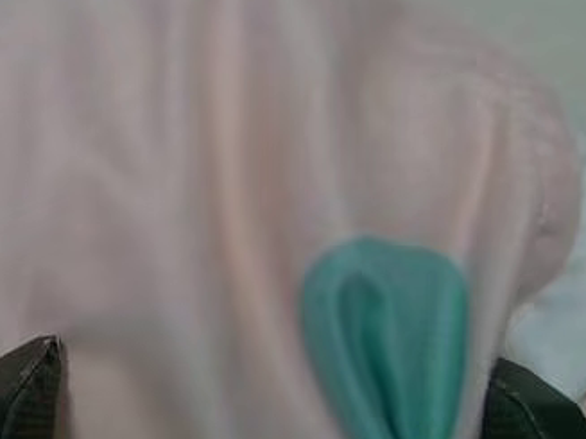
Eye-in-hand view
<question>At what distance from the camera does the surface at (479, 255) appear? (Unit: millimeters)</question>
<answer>105 mm</answer>
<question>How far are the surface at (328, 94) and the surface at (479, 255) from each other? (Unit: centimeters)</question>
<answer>3.5 cm</answer>
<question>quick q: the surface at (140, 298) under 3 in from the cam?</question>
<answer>No</answer>
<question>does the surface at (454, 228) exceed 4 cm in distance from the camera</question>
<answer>Yes</answer>
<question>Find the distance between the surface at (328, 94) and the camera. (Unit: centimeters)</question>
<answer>11.9 cm</answer>
